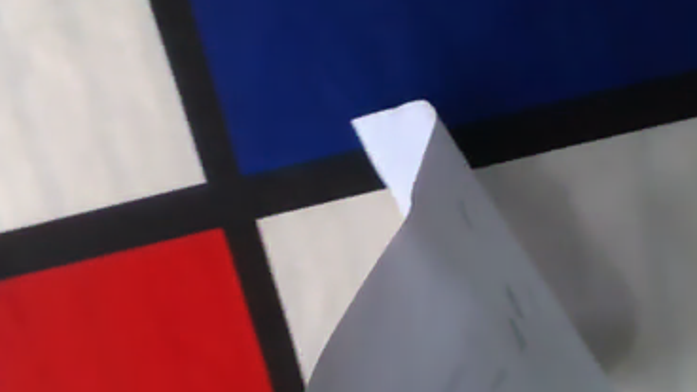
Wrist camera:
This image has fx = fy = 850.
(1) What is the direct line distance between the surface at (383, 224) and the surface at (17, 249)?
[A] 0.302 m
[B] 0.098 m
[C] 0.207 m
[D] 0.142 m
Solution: C
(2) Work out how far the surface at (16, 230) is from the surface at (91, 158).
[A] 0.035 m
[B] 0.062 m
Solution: B
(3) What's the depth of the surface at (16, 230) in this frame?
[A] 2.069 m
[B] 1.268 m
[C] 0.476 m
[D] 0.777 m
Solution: C
